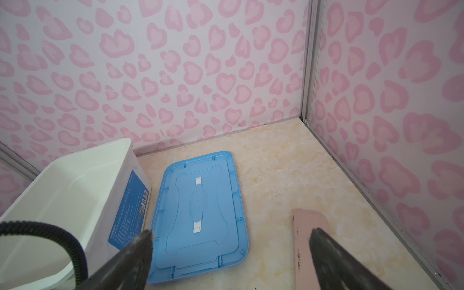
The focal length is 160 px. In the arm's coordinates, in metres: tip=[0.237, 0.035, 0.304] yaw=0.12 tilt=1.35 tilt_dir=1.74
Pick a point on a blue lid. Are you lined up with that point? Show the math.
Blue lid: at (199, 227)
Going straight down, the gripper lands: below the picture
Offset right in the picture ≈ -0.141 m
Offset up in the picture ≈ 0.152 m
Picture right, in the arm's axes = (cos(yaw), sin(yaw)) = (cos(0.12), sin(0.12)) = (0.993, 0.120)
Picture up, in the arm's axes = (-sin(yaw), cos(yaw)) = (-0.120, 0.993)
Move = offset right * picture right + offset up * picture up = -0.141 * (0.993, 0.120) + 0.152 * (-0.120, 0.993) = (-0.158, 0.134) m
Target = tip + move = (0.237, 0.035) + (-0.158, 0.134) = (0.079, 0.169) m
Distance to move = sqrt((-0.158)^2 + 0.134^2) = 0.207 m
Lined up (within 0.02 m)? 0.207 >= 0.02, so no
